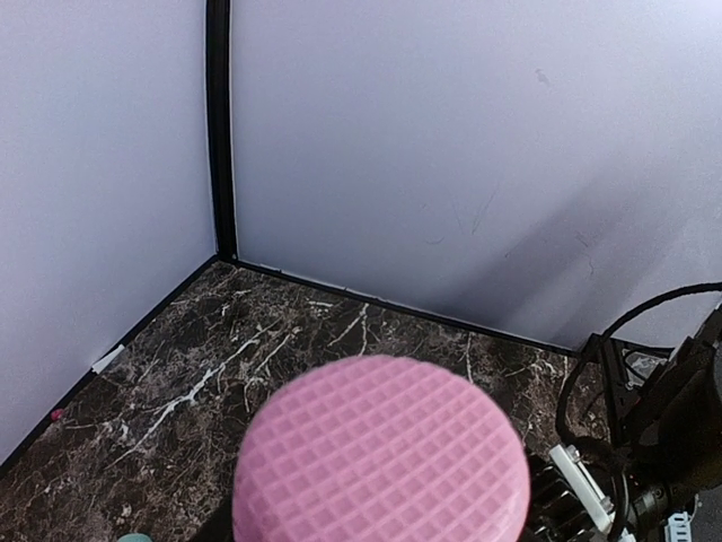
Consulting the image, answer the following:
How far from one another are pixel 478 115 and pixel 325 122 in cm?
23.4

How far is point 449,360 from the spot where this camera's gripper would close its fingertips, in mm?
473

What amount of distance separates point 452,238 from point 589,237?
8.78 inches

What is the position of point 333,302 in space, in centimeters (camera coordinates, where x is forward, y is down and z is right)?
(62.9, 4.7, -3.0)

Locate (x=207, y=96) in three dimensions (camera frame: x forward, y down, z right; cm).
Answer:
(58.4, -30.1, -24.7)

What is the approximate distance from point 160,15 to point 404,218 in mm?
494

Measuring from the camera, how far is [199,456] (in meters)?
0.381

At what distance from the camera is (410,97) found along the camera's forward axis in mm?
511

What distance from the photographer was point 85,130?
380 mm

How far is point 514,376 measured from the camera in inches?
20.35

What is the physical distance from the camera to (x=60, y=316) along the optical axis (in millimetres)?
408

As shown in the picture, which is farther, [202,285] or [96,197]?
[202,285]

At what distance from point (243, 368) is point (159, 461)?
172mm

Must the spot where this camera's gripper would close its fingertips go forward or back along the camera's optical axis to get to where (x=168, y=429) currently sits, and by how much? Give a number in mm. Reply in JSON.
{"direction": "forward", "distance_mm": 310}

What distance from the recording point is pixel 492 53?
43.8 cm

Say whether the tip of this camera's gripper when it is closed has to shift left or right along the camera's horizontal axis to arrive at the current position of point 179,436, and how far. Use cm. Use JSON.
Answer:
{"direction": "left", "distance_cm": 20.5}

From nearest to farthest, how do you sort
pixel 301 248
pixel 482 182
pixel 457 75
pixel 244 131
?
1. pixel 457 75
2. pixel 482 182
3. pixel 244 131
4. pixel 301 248

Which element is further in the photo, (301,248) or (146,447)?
(301,248)

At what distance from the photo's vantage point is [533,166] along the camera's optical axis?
1.643ft

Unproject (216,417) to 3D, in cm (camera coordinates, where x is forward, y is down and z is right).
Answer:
(42.9, 17.5, -16.5)

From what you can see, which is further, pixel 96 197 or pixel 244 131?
pixel 244 131

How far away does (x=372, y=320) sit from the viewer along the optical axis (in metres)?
0.601

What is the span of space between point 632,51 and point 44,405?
92.4cm

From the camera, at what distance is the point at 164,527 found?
77 millimetres

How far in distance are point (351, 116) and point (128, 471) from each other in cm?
56.4

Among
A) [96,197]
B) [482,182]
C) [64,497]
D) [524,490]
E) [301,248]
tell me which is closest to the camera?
[524,490]

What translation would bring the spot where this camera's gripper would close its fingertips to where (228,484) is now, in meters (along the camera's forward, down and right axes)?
(0.266, 0.173, -0.134)
